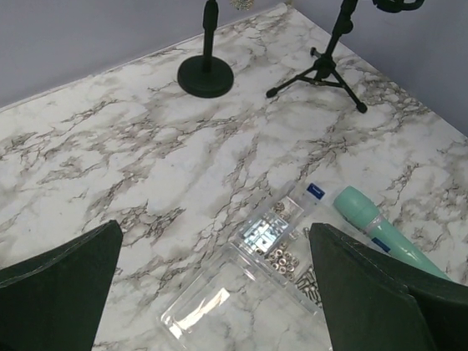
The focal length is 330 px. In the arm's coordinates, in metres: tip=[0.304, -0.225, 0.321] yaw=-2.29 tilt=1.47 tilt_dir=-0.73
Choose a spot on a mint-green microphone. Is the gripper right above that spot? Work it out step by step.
Mint-green microphone: at (356, 207)
Spot straight below the gripper: (195, 344)
Offset right in the picture ≈ 0.226 m
Offset up in the picture ≈ 0.185 m
Picture right, in the arm's axes = (cos(yaw), sin(yaw)) = (cos(-2.29), sin(-2.29)) = (-0.659, -0.752)
Picture up, in the arm's axes = (-sin(yaw), cos(yaw)) = (0.752, -0.659)
Move = offset right × picture right + offset up × picture up = 0.226 × (-0.659, -0.752) + 0.185 × (0.752, -0.659) = (-0.010, -0.292) m
Goal = tip + move = (0.304, -0.225) + (-0.010, -0.292) = (0.294, -0.517) m
Distance to move = √((-0.010)² + (-0.292)²) = 0.292 m
Lined up (within 0.02 m)? 0.292 ≥ 0.02, so no
